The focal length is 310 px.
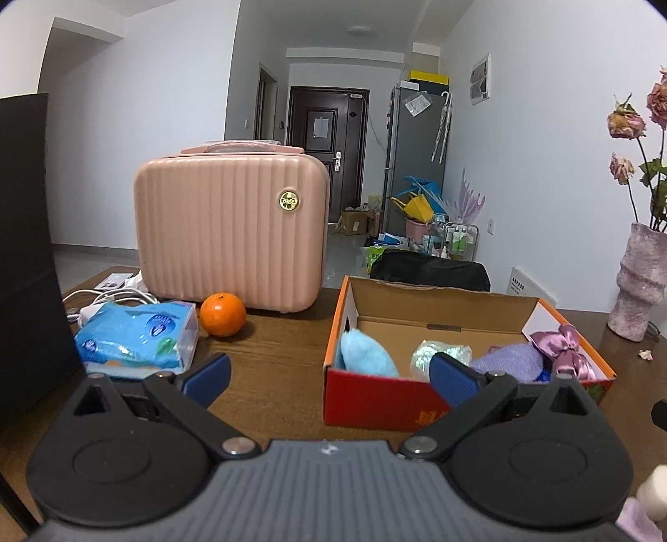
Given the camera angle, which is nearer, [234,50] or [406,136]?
[234,50]

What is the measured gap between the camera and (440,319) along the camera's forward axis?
1.534 feet

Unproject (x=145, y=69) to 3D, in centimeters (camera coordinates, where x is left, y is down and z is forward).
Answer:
(178.7, -201.4, 209.5)

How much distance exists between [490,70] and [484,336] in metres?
2.056

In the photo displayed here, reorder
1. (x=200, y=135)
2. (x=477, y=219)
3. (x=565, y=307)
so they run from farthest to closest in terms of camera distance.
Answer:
(x=200, y=135) > (x=477, y=219) > (x=565, y=307)

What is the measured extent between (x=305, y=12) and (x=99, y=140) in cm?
260.5

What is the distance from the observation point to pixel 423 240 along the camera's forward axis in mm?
2463

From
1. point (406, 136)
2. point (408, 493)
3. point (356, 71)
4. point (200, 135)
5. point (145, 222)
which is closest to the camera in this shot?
point (408, 493)

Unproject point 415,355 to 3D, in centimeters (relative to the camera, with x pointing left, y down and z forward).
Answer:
(-9.1, 8.3, 32.2)

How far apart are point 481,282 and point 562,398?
1.201m

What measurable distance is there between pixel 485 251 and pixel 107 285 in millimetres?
1932

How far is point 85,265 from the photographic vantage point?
2572 mm

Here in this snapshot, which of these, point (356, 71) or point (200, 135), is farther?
point (356, 71)

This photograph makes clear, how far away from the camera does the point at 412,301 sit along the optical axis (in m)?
0.462

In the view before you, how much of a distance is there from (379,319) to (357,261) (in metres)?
2.846

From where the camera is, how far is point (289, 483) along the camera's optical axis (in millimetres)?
48

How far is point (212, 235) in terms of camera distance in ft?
1.391

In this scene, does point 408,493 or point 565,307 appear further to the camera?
point 565,307

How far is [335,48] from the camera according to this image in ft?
11.618

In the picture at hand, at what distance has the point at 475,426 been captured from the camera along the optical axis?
66mm

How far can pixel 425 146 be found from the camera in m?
2.698

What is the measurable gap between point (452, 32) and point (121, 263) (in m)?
4.118

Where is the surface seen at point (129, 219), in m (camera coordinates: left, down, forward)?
(2.057, -0.610, 2.660)
